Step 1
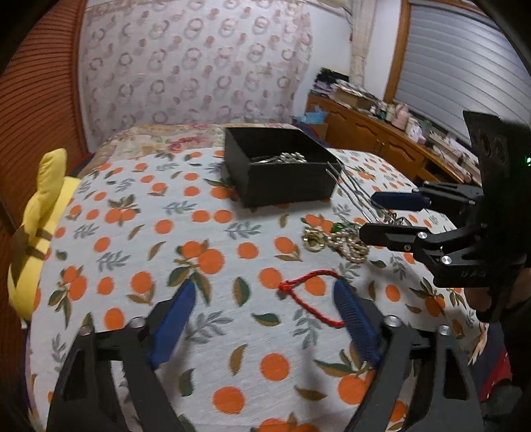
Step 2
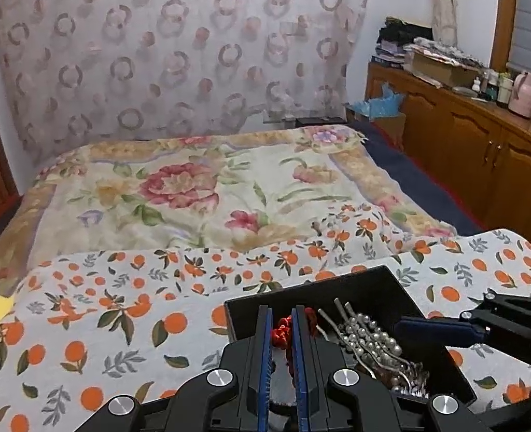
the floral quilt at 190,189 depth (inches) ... 38
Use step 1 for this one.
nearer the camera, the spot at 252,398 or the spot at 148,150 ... spot at 252,398
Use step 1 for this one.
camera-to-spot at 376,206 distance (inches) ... 7
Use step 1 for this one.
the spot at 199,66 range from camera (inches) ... 55
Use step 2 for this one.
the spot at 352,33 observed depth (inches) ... 71
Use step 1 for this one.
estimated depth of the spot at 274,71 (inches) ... 65
